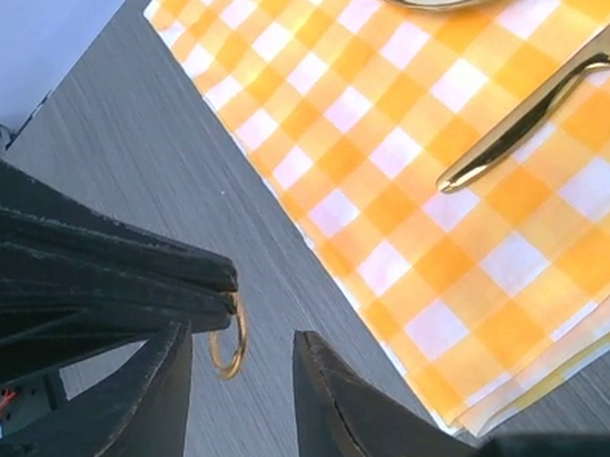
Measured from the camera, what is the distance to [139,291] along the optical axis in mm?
143

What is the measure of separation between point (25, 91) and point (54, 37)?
0.078m

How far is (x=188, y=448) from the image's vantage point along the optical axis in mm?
401

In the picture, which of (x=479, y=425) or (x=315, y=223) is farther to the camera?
(x=315, y=223)

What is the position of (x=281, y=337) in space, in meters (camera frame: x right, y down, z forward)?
(-0.016, 0.071, 0.387)

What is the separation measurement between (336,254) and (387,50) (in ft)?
0.448

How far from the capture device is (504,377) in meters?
0.302

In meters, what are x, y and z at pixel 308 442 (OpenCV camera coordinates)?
(0.001, 0.038, 0.106)

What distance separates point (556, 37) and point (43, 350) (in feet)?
1.007

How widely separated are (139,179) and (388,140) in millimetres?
230

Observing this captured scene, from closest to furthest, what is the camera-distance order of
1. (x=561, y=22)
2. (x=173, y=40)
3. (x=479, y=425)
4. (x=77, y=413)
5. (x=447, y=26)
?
1. (x=77, y=413)
2. (x=479, y=425)
3. (x=561, y=22)
4. (x=447, y=26)
5. (x=173, y=40)

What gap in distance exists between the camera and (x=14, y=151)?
2.082 feet

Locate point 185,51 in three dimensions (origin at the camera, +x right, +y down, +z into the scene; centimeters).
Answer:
(-10.1, -14.9, 51.1)

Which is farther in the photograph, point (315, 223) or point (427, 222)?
point (315, 223)

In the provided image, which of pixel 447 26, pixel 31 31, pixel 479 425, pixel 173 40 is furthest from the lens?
pixel 31 31

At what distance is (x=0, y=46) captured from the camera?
2.071ft

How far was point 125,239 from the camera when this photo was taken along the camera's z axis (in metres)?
0.145

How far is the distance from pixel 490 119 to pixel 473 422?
16.5 cm

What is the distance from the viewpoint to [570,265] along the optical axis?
30.4cm

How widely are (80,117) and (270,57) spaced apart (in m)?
0.231

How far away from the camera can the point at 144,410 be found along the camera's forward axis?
89mm

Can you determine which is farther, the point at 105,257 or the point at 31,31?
the point at 31,31

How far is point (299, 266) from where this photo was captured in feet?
1.296
